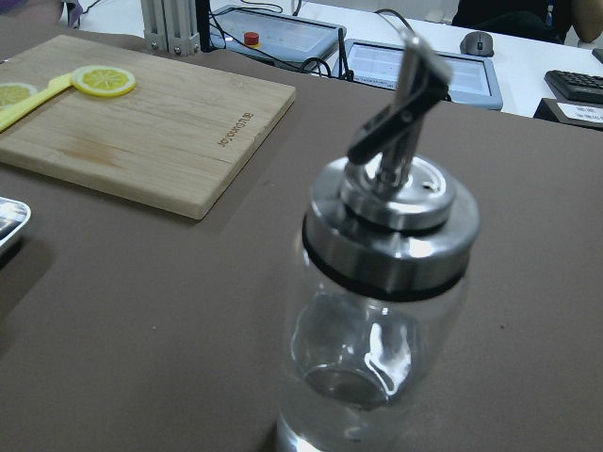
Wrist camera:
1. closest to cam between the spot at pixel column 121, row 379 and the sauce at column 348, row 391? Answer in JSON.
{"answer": "sauce at column 348, row 391"}
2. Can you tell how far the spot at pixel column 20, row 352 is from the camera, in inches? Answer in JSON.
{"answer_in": 10.1}
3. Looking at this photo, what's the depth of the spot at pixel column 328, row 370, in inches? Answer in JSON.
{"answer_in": 5.7}
